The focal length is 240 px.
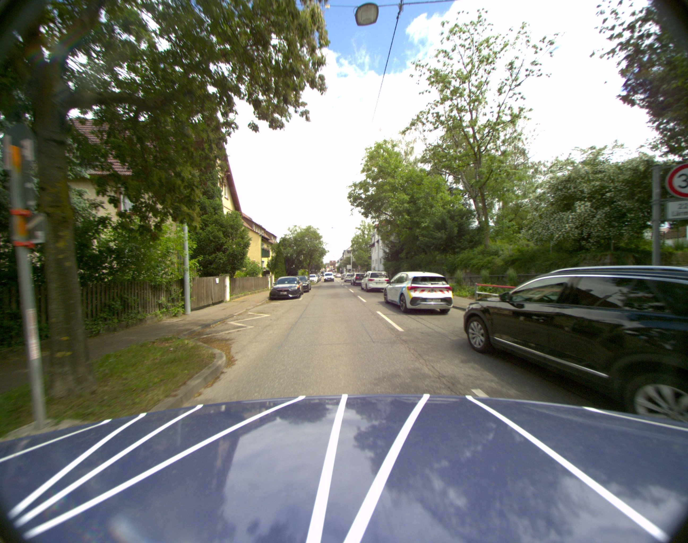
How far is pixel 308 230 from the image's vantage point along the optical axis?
3239 centimetres

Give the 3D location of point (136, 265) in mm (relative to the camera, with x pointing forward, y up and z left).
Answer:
(7284, 261, 6292)

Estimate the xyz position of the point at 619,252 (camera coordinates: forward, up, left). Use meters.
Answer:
(9.56, 0.87, -10.85)

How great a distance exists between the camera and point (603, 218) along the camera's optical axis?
9.05 m

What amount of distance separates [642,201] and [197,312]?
54.8 feet

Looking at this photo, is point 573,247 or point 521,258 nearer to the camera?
point 573,247

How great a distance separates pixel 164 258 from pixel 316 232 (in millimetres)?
24510

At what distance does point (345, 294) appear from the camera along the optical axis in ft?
53.3

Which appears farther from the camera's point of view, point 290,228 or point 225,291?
point 290,228

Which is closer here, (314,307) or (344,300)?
(314,307)

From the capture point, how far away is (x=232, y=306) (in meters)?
12.6

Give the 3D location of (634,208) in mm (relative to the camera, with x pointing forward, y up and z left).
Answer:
(8899, 2416, -10645)

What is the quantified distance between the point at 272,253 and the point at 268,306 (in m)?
32.2

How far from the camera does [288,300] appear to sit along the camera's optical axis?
1578 centimetres

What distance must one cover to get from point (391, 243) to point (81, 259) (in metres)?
29.6

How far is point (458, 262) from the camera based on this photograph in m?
18.2

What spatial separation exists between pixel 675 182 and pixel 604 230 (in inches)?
268

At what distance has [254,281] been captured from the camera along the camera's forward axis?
18594 mm

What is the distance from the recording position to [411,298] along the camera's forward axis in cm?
837

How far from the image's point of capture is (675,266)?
9.38 m

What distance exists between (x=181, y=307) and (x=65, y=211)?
165 inches

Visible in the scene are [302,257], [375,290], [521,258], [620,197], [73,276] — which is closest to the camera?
[73,276]

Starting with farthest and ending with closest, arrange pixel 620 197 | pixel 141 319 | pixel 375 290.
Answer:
pixel 375 290 → pixel 620 197 → pixel 141 319
